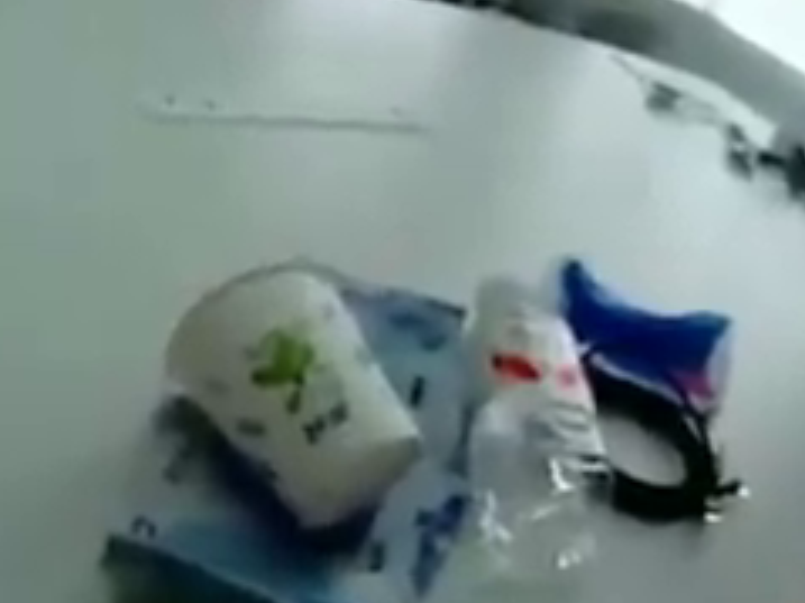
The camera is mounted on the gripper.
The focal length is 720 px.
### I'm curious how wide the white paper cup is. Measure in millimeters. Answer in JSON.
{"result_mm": 60}

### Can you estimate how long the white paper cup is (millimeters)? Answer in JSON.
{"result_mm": 93}

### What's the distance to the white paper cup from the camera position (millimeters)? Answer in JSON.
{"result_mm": 242}

